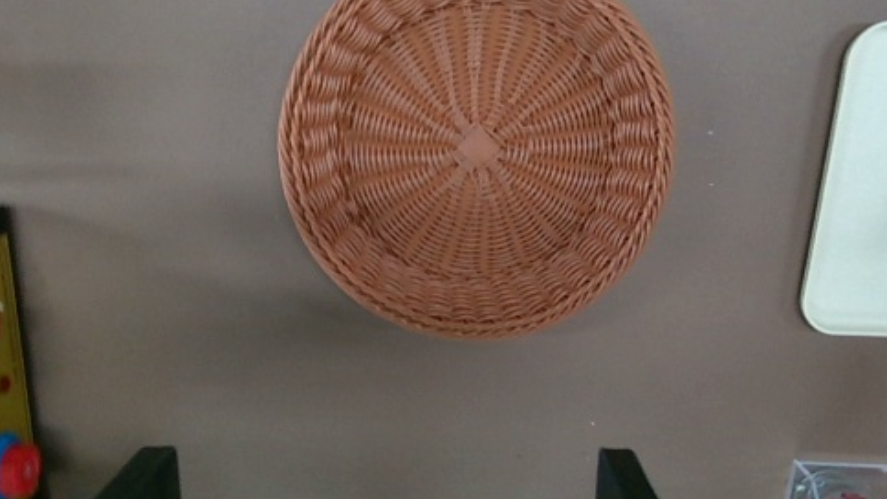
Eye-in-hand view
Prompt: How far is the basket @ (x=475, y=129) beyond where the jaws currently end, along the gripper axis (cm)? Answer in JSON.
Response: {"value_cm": 42.5}

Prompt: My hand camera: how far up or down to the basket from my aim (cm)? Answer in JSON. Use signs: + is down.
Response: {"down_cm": -6.5}

